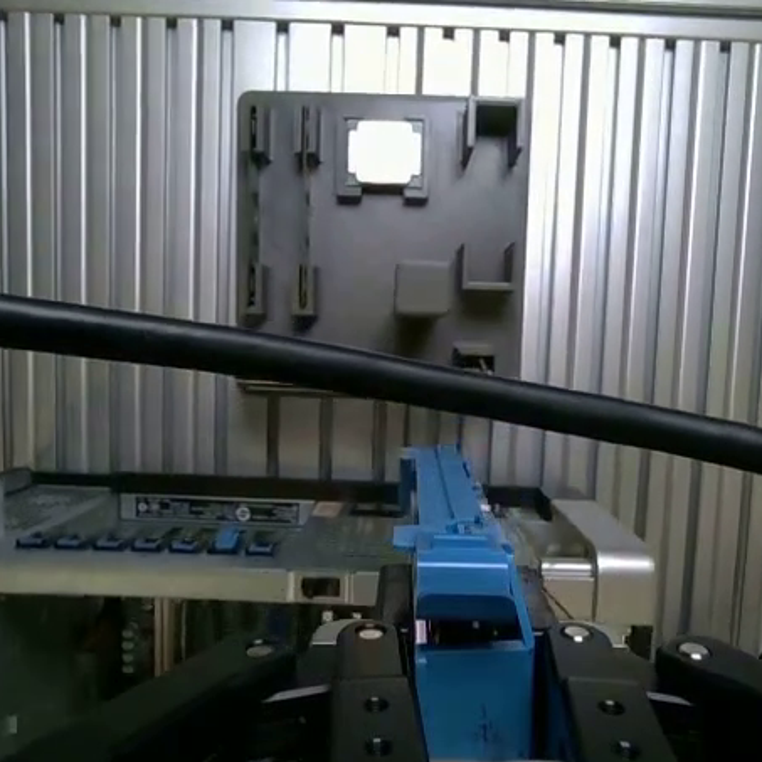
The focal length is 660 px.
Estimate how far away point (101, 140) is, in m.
0.47
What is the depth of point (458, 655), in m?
0.11
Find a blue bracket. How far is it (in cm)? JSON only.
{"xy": [476, 688], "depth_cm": 11.3}
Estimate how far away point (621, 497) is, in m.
0.50
